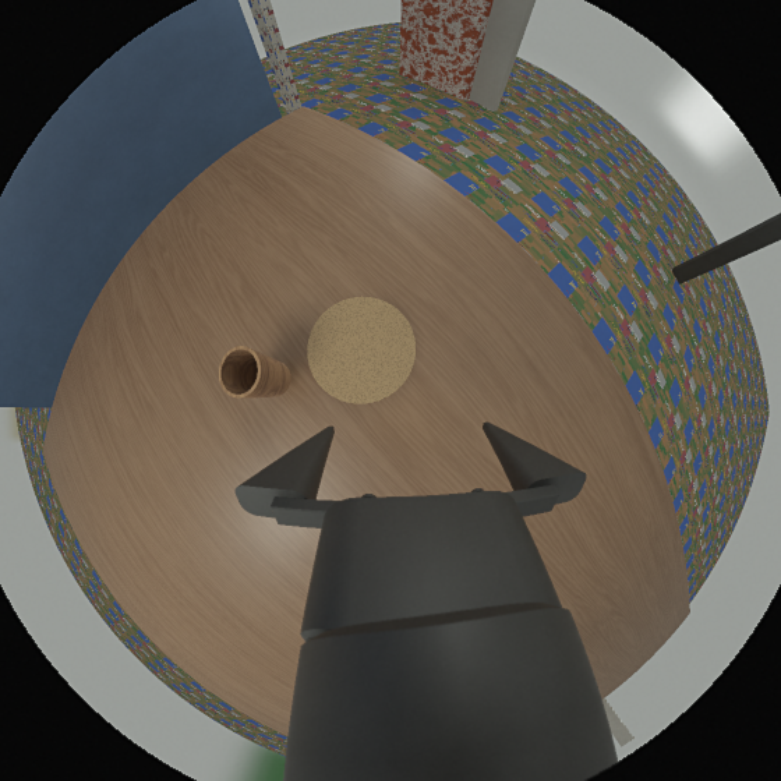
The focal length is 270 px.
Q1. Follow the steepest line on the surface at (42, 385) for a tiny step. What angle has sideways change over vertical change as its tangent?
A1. 0°.

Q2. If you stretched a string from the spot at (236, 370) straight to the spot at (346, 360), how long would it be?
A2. 4 inches.

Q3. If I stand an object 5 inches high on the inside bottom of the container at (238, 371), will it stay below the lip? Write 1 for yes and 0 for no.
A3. 0

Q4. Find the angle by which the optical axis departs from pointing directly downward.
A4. 2°.

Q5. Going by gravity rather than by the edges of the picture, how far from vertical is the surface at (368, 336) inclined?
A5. 90°.

